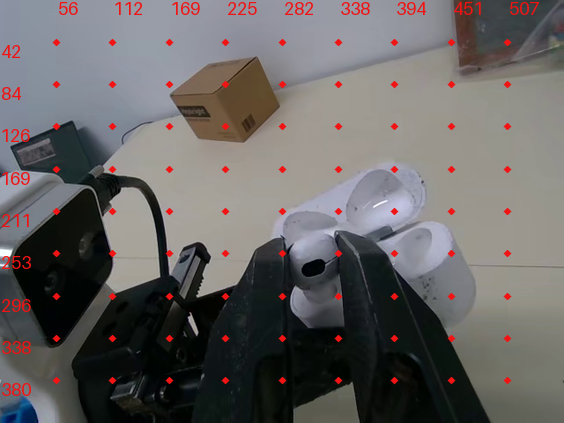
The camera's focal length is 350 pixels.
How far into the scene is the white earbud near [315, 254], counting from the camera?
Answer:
I'd estimate 9.4 cm.
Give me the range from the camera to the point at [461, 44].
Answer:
Around 46.7 cm.
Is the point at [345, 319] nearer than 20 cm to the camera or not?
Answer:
Yes.
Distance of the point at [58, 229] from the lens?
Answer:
It's 10.8 cm away.
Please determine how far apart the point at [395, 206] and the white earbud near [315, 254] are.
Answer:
Estimated: 3.8 cm.
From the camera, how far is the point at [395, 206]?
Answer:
Roughly 11.5 cm from the viewpoint.
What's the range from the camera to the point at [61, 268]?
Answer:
Its depth is about 11.1 cm.
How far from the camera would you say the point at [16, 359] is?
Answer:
Approximately 10.8 cm.
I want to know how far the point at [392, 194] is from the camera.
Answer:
About 11.7 cm from the camera.
